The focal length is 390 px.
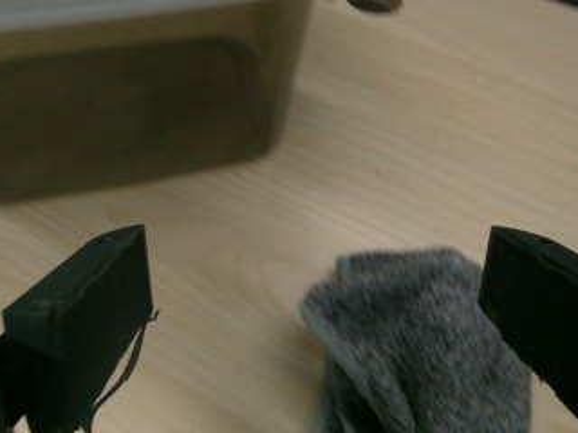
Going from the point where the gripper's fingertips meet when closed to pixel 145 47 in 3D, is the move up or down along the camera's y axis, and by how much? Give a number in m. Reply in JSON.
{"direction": "up", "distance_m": 0.067}

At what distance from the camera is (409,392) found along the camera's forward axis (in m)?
0.158

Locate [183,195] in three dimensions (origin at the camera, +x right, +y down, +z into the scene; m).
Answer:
(-0.061, -0.012, 0.226)

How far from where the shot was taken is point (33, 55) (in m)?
0.128

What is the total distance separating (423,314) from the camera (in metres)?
0.168

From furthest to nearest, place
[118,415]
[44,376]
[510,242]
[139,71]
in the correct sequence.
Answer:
[118,415], [139,71], [510,242], [44,376]

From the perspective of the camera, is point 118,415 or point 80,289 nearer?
point 80,289

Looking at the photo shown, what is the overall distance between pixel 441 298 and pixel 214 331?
0.350ft

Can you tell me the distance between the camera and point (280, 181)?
236mm

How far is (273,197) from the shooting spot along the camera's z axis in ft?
0.754

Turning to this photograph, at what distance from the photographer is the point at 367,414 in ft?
0.544

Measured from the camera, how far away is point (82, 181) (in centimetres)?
21.0

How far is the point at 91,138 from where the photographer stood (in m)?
0.178

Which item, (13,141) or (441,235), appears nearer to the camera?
(13,141)

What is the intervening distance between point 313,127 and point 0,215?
0.190m

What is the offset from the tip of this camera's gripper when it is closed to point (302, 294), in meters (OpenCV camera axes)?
(0.000, 0.034, 0.091)

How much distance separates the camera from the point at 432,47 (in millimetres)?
307

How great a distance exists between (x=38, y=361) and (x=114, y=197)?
0.176m

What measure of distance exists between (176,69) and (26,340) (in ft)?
0.402

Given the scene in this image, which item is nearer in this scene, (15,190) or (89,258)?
(89,258)

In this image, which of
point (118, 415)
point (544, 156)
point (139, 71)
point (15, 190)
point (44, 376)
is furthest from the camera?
point (544, 156)

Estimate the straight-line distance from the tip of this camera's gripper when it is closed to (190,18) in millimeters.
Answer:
88

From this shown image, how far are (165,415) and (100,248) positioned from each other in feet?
0.406

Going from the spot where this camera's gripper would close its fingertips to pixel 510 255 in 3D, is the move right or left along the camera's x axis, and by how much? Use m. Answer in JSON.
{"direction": "right", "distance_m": 0.042}

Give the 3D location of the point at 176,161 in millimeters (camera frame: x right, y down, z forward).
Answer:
(-63, -31, 218)

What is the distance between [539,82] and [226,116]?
24.7 cm

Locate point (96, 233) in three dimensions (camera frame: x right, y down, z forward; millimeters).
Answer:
(-105, 9, 211)
